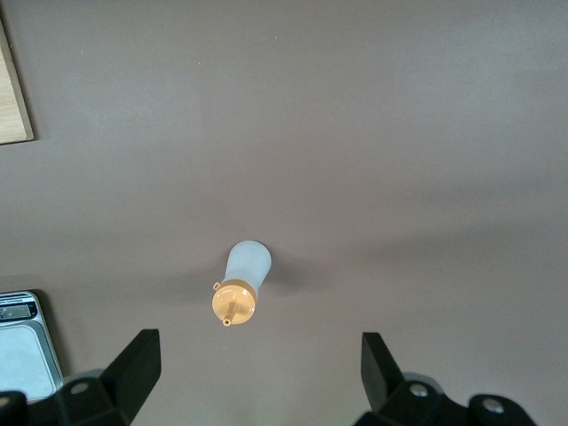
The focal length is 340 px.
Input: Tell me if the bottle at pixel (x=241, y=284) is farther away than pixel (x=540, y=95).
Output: nope
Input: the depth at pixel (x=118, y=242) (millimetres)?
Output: 574mm
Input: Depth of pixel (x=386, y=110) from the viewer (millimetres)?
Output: 513mm
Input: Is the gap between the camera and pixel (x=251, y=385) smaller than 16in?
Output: nope
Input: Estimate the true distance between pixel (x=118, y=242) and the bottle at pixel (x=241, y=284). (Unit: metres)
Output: 0.275m
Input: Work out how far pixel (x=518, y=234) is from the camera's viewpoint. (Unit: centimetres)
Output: 54.9cm
